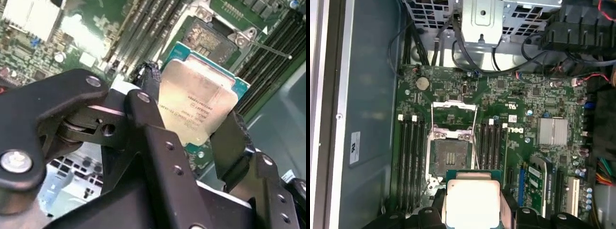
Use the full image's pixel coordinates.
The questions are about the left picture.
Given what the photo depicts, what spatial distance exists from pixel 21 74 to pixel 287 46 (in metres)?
0.280

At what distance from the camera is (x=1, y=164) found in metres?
0.062

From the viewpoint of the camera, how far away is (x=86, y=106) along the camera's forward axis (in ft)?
0.335

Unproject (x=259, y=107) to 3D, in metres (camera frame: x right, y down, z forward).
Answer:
(0.118, -0.007, 0.307)

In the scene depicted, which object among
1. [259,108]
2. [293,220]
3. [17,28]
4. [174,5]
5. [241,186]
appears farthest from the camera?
[259,108]

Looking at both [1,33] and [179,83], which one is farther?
[1,33]

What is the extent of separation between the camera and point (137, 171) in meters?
0.091

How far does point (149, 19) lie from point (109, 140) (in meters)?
0.191

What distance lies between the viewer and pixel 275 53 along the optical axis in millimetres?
275

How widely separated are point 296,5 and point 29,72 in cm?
27.7

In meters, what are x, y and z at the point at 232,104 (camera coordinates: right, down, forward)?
(0.043, -0.005, 0.150)

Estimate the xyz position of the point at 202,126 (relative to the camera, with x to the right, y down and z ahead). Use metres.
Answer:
(0.028, 0.007, 0.158)

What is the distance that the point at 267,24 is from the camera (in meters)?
0.266

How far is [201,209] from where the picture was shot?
7.0 centimetres

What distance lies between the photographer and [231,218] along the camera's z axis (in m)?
0.083

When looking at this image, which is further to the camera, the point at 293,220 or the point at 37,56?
the point at 37,56

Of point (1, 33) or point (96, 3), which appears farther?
point (1, 33)

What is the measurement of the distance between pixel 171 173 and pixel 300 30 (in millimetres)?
249

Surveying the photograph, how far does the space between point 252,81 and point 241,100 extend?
0.023 meters

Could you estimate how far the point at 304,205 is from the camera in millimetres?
103

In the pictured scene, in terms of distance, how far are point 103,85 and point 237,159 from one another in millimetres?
69

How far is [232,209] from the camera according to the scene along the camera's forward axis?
0.087 meters

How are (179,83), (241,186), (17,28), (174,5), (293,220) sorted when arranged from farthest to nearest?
(17,28)
(174,5)
(179,83)
(241,186)
(293,220)
